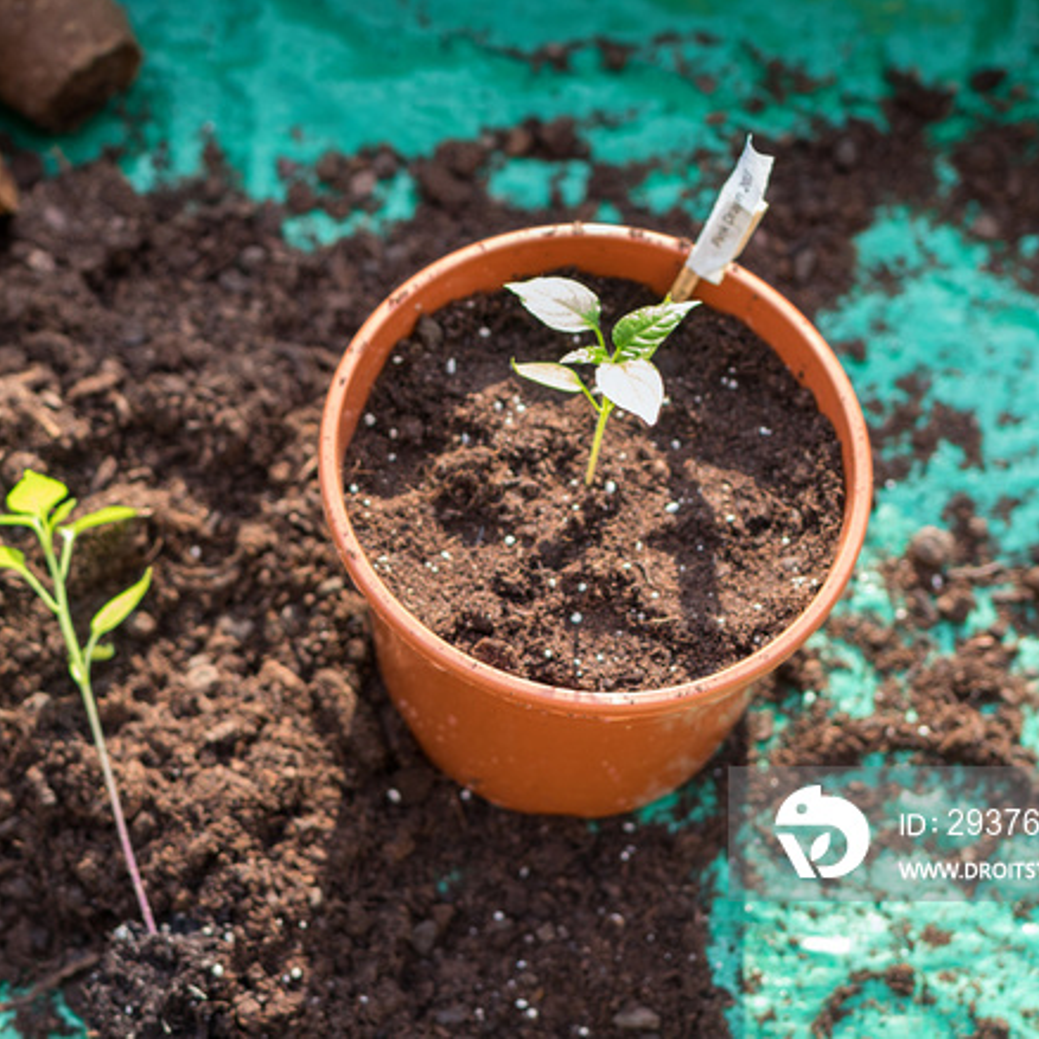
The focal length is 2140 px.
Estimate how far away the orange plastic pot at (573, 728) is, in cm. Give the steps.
Opposite edges: (595, 224), (595, 818)
Real size ≈ 15.4 cm
Size in pixels = 818 - 224 = 594 px
Distance from the camera = focal length · real size / size in pixels = 2140 · 15.4 / 594 = 55.5 cm
